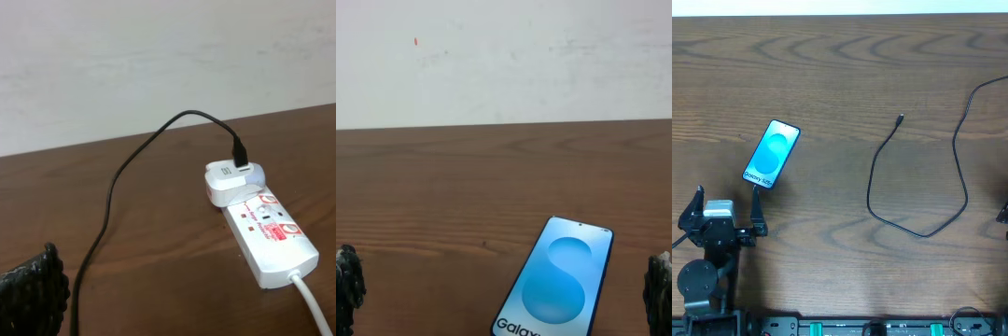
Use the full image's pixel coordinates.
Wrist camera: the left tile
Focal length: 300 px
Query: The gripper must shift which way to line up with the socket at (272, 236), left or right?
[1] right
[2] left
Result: [1]
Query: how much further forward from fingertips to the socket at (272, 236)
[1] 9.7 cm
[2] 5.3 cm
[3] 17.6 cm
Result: [3]
